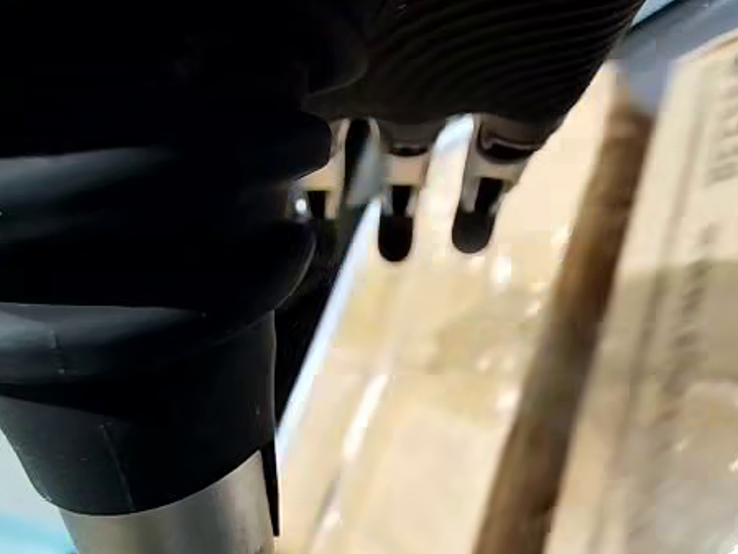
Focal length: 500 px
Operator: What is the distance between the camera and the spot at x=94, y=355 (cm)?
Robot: 5.9
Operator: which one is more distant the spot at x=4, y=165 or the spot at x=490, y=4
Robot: spot at x=490, y=4
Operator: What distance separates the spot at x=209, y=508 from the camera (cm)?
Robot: 8.3
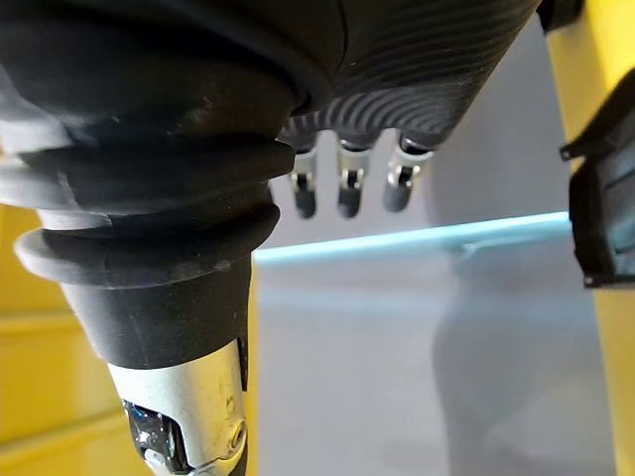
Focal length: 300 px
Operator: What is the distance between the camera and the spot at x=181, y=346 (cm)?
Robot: 8.0
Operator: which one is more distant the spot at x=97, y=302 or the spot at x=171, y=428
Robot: spot at x=171, y=428
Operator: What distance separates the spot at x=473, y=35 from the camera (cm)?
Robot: 6.5
